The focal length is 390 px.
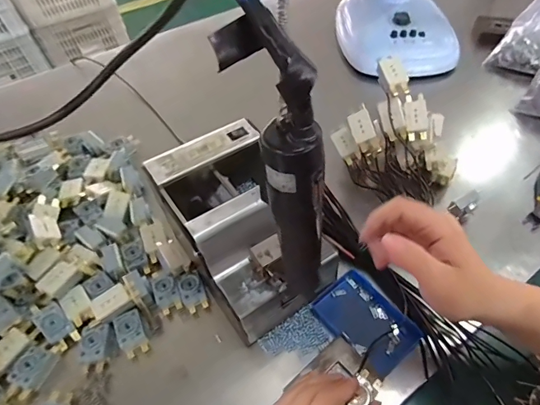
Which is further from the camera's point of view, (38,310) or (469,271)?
(38,310)

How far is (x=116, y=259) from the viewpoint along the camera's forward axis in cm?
50.7

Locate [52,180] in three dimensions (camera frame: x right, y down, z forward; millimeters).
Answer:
(-291, -29, 596)

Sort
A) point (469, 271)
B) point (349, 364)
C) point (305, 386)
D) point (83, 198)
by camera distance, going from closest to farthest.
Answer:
point (469, 271) < point (305, 386) < point (349, 364) < point (83, 198)

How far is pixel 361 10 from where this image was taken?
31.26 inches

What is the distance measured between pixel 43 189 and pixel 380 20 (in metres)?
0.640

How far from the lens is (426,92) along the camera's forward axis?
826 millimetres

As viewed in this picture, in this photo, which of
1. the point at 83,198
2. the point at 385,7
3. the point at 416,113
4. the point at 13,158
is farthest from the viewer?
the point at 385,7

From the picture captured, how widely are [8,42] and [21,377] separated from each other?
1935 mm

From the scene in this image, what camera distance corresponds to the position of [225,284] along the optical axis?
1.324ft

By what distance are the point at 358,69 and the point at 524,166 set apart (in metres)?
0.417

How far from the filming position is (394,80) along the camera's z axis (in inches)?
18.17

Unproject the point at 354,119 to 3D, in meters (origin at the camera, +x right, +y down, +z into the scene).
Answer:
(0.110, -0.104, 0.486)

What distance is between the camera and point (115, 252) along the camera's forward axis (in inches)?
20.21

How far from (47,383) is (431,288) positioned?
40.9cm

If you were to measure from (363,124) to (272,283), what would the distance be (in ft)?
0.749

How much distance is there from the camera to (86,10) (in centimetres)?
200.5

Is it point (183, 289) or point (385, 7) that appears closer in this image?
point (183, 289)

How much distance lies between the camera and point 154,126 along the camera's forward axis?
689mm

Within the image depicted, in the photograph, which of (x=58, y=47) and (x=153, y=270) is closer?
(x=153, y=270)

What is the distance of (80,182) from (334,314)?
397 mm

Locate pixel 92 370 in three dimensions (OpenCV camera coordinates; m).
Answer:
(-0.182, 0.178, 0.443)

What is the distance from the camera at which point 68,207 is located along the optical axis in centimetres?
57.8
